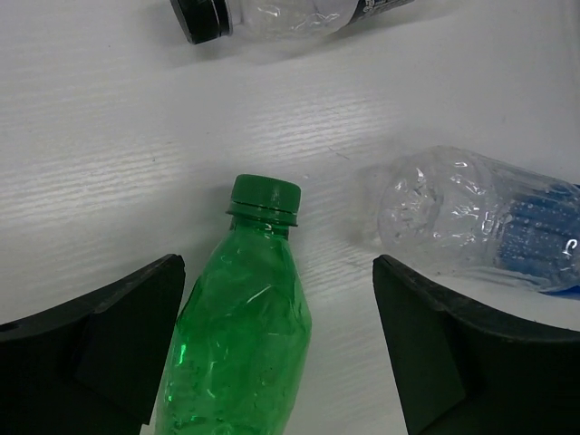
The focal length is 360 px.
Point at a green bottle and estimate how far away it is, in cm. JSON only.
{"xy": [238, 351], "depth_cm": 12.6}
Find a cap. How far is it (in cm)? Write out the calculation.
Location: (266, 198)
Endpoints: (232, 192), (298, 205)
Span in the image = √((298 - 232)² + (205 - 192)²) = 67 px
Actual span ≈ 2.7 cm
Distance = focal length × actual span / span in the image = 360 × 2.7 / 67 = 14.5 cm
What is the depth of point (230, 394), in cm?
12.6
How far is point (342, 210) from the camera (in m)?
0.196
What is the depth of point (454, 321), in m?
0.078
